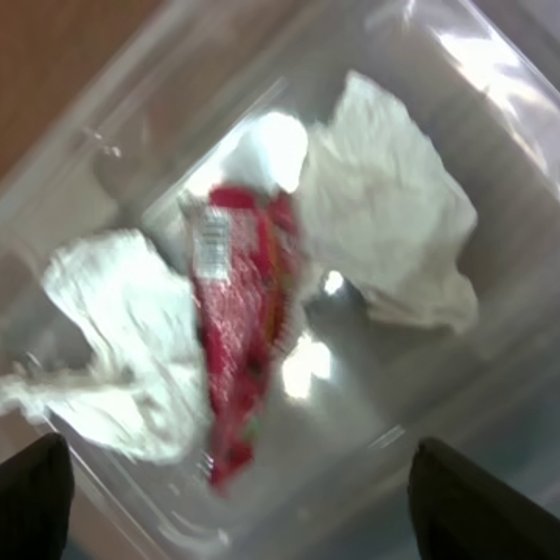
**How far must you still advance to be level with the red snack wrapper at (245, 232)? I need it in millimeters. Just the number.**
141

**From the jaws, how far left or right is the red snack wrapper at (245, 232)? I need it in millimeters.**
right: 2

